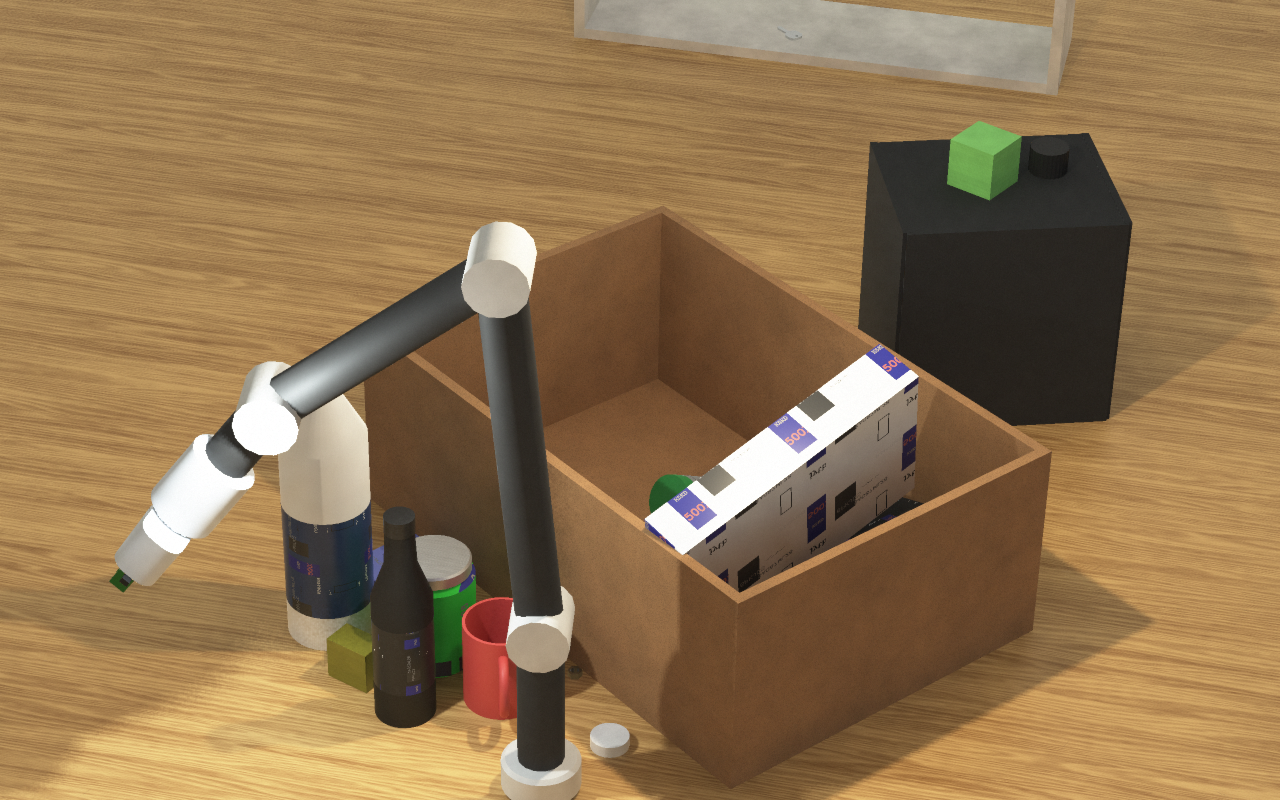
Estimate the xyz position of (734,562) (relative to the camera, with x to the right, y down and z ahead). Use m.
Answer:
(0.090, 0.154, 2.944)

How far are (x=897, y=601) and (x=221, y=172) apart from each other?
130.1cm

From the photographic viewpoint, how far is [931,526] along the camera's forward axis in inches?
115.76

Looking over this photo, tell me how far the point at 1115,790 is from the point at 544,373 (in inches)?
32.22

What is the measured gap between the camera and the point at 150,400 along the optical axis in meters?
3.459

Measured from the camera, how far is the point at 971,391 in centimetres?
341.1

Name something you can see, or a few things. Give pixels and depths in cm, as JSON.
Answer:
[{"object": "box", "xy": [802, 477], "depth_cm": 293.3}, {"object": "block", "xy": [351, 657], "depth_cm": 302.1}]

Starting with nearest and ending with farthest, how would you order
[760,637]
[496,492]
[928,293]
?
[760,637] → [496,492] → [928,293]

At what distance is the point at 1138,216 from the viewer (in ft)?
12.581

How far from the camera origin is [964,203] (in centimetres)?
334.7

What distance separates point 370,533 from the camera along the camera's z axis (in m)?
3.054

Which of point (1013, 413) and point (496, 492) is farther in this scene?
point (1013, 413)

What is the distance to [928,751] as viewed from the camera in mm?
2974

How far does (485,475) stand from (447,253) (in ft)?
2.282

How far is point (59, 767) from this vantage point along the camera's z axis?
115.54 inches

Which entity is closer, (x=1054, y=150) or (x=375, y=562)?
(x=375, y=562)

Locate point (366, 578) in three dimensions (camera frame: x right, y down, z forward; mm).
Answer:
(-271, 177, 3068)

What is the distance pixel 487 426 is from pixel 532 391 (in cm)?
39.5
